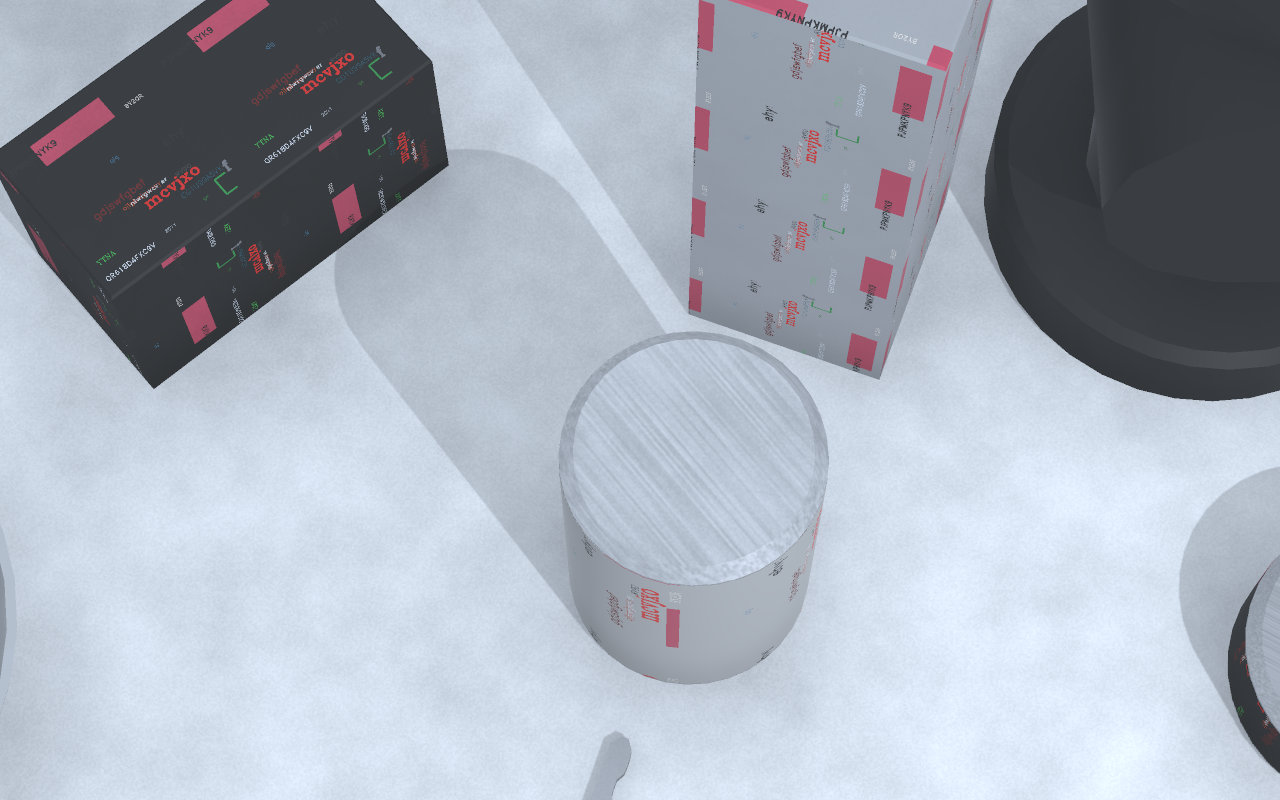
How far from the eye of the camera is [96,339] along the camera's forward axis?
85.7 centimetres

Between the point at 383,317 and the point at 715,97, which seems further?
the point at 383,317

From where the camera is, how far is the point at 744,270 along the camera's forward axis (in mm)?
811

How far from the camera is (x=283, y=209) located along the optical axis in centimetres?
81.7

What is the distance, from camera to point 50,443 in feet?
2.77

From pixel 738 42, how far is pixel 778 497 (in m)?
0.12

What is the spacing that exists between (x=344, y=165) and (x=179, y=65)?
0.06 metres

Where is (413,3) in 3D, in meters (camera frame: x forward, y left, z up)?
(0.901, 0.077, 0.134)

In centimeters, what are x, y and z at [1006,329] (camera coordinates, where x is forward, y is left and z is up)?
(85.7, -11.8, 2.3)

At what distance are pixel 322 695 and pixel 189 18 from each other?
211 millimetres

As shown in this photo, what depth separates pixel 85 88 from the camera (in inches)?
31.81

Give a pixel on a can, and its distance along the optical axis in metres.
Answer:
(691,504), 0.720 metres

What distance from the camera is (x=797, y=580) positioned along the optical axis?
0.77 meters

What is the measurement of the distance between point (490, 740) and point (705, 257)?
0.16m

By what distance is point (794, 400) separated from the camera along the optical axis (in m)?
0.73

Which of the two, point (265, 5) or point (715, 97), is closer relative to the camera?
point (715, 97)

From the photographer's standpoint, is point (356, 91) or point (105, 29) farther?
point (105, 29)

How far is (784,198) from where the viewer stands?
75.6cm
